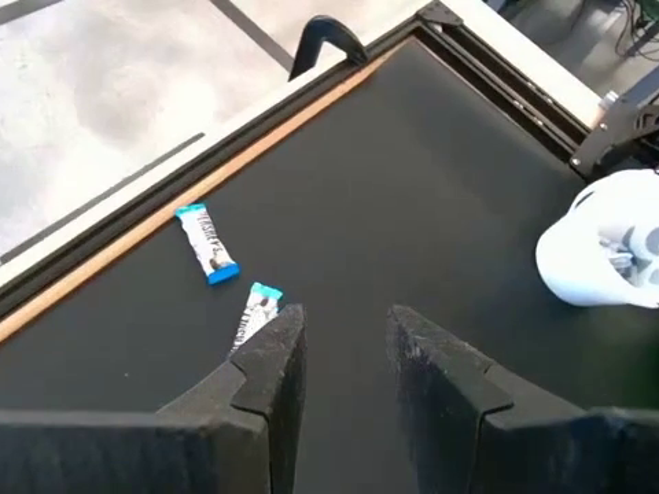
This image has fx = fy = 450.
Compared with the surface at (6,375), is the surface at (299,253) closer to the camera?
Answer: No.
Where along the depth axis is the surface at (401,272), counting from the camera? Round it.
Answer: 52 cm.
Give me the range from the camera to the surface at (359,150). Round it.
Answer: 58 cm.
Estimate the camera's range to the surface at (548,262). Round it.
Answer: 55 cm.
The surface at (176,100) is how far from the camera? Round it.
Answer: 157 cm.
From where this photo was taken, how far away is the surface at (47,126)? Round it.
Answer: 140 cm.
